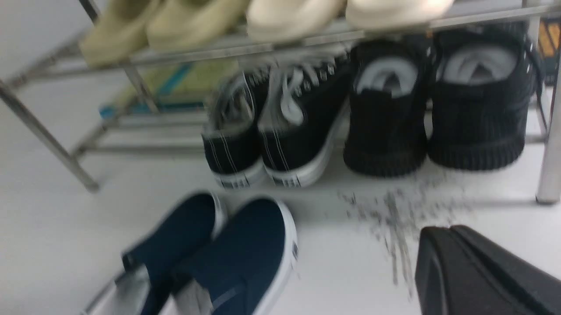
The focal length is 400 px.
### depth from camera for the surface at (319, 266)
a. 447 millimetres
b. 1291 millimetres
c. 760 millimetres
a. 447 millimetres

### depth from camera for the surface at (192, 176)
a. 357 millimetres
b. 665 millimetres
b. 665 millimetres

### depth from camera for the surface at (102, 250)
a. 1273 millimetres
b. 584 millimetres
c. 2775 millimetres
b. 584 millimetres

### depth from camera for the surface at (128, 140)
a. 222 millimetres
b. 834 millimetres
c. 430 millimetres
b. 834 millimetres

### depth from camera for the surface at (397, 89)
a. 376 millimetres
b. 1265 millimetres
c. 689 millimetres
a. 376 millimetres

